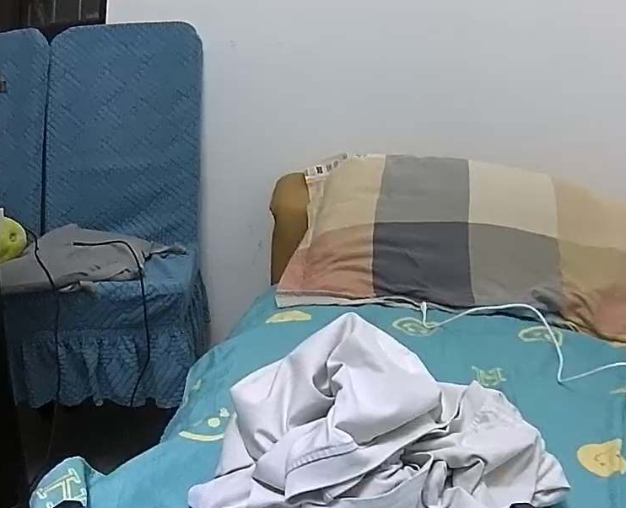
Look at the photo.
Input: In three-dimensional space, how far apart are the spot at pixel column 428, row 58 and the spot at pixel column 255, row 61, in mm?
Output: 385 mm
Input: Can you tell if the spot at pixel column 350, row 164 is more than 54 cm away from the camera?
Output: yep
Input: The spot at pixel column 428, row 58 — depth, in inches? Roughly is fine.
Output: 53 in
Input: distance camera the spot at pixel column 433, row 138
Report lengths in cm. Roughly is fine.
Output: 137 cm
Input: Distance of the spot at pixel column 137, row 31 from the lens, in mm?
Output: 1359 mm
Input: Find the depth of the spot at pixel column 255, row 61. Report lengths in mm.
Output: 1391 mm
